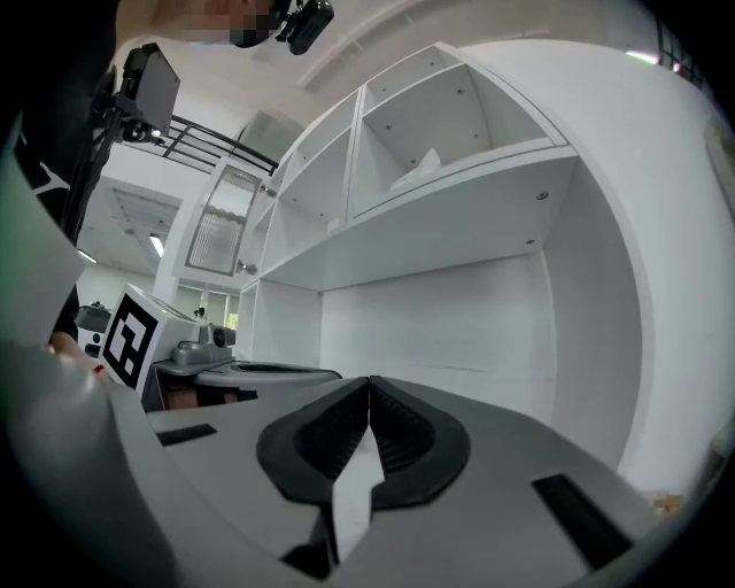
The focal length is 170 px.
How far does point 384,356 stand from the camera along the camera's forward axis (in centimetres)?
45.9

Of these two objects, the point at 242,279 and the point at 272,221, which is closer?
the point at 272,221

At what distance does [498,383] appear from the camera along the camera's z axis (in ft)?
0.906

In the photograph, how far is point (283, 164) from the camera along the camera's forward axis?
0.715 metres

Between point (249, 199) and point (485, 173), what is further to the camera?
point (249, 199)

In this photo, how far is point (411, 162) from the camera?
0.422 meters

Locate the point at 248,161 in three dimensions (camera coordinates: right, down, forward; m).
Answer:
(-1.927, -2.084, 2.012)

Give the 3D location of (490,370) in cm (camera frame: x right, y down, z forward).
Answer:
(24.3, 15.6, 29.3)

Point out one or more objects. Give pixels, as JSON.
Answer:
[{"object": "white bulge", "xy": [416, 169]}]

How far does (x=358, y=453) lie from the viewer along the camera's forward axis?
39.6cm

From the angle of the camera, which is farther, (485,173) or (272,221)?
(272,221)

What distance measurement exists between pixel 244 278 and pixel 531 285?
984 mm

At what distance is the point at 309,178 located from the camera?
489 mm

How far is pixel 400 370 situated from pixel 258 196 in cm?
102.5

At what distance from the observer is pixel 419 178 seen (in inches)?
6.96

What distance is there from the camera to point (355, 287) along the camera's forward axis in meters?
0.574

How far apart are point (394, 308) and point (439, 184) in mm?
344

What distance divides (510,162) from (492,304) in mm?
276
